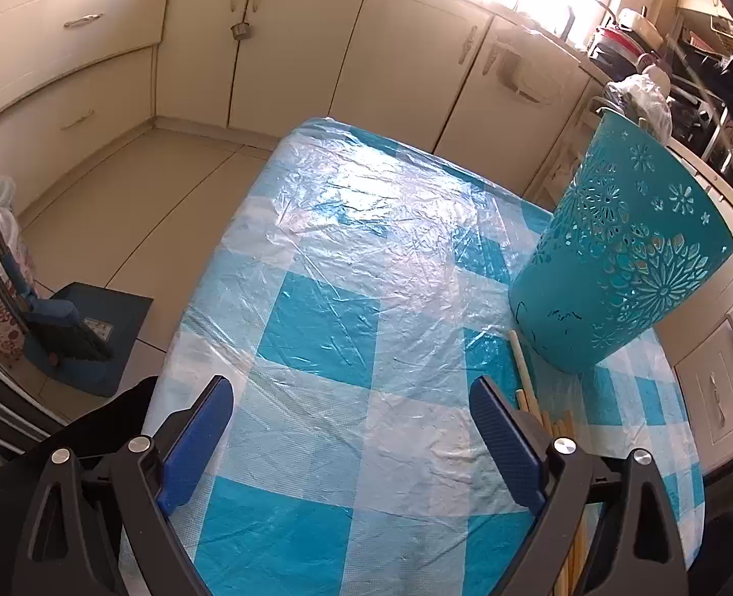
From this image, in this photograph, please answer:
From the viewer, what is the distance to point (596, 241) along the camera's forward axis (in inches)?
5.56

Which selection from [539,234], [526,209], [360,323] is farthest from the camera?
[526,209]

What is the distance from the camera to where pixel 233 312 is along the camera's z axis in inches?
5.59

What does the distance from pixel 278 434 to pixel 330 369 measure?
40 millimetres

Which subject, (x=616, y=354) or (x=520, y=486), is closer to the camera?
(x=520, y=486)

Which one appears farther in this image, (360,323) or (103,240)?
(103,240)

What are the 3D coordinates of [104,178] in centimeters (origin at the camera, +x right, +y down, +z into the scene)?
(-86.3, -39.6, 71.9)

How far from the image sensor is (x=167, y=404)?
0.342 ft

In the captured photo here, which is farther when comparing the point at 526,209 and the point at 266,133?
the point at 266,133

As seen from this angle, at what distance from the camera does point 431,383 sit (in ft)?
0.511

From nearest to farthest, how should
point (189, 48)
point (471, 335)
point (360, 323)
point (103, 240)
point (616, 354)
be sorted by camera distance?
point (360, 323)
point (471, 335)
point (616, 354)
point (103, 240)
point (189, 48)

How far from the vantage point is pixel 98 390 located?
0.400m

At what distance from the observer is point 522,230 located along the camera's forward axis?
0.306 meters

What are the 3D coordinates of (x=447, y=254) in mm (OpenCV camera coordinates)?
(61, -33, 230)

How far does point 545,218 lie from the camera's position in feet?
1.146

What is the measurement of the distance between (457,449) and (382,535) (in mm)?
56

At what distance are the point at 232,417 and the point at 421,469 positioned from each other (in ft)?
0.275

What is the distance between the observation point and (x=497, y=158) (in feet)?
2.999

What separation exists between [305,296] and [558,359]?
17.4 centimetres

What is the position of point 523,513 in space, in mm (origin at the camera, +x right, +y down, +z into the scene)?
(82, 111, 120)

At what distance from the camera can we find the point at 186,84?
0.815 meters

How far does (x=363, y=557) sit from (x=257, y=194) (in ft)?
0.718

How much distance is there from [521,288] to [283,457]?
7.41 inches
